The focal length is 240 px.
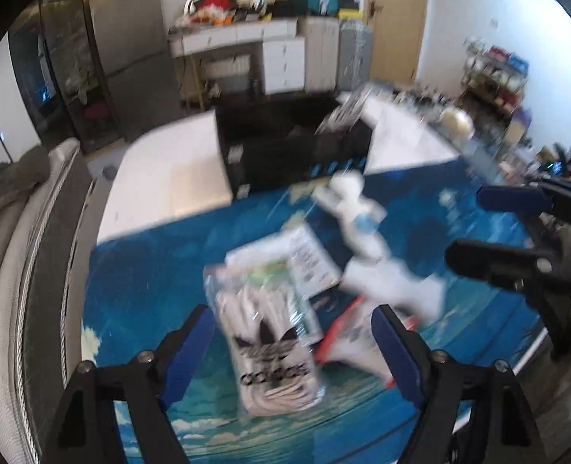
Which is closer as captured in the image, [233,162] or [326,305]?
[326,305]

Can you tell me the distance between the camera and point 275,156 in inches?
9.40

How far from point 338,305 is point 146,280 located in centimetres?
19.1

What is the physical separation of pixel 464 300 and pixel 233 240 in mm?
247

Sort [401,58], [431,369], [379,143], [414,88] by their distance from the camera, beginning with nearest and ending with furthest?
1. [431,369]
2. [379,143]
3. [401,58]
4. [414,88]

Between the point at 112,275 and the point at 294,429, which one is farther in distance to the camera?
the point at 112,275

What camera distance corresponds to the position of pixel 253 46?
4.769 feet

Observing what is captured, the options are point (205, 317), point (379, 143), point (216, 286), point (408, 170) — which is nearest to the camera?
point (205, 317)

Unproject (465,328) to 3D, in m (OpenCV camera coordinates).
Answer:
(0.173, 0.091, 0.167)

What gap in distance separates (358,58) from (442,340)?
7.297 feet

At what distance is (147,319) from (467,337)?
0.307 meters

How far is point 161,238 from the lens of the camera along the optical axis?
24.7cm

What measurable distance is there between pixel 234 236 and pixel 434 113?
2.336 m

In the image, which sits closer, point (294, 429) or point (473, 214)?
point (294, 429)

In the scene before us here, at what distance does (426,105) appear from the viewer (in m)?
1.801

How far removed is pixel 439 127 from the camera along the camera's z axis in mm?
703

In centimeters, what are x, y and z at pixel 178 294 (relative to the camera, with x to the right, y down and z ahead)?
(-10.1, 5.8, 20.4)

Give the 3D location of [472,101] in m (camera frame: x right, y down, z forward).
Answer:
(1.887, -1.377, 1.609)

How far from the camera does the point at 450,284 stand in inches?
7.73

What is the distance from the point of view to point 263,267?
210 millimetres

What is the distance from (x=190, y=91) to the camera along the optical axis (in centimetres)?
167.5

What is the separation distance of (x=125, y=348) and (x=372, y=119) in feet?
1.697

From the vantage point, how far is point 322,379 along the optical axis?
157 millimetres
